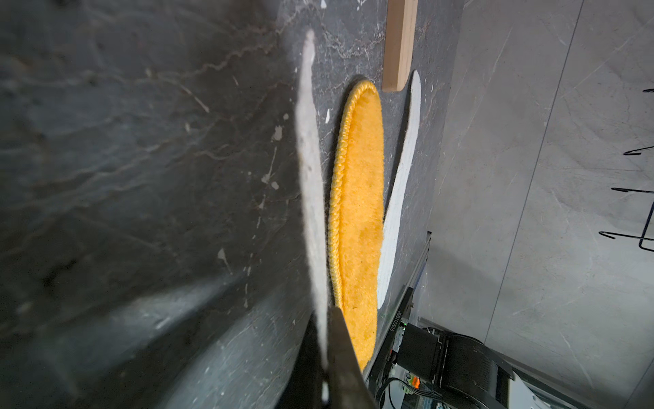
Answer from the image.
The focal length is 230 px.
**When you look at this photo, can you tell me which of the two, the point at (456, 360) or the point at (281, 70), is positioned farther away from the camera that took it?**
The point at (456, 360).

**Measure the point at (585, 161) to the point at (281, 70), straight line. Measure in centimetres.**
60.5 cm.

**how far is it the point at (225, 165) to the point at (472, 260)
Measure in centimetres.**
65.7 cm.

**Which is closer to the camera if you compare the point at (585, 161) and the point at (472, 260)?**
The point at (585, 161).

